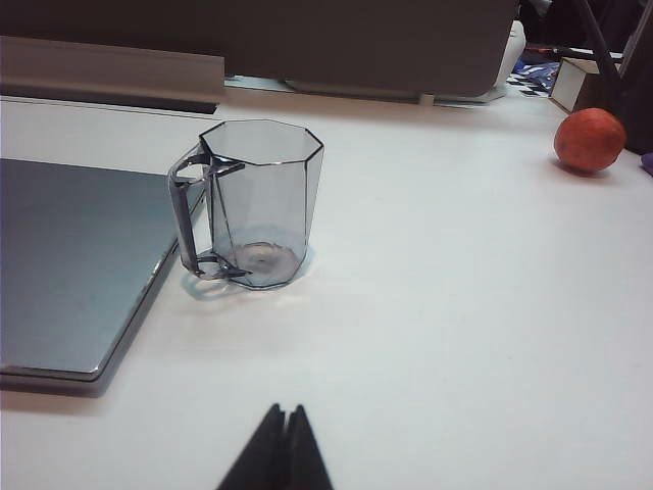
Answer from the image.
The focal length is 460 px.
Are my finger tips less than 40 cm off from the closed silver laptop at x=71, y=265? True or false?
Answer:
True
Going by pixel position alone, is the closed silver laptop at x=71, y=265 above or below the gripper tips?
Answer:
Above
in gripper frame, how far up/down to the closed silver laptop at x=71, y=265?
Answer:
9.1 cm down
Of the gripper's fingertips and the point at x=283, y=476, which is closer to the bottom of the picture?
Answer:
The point at x=283, y=476
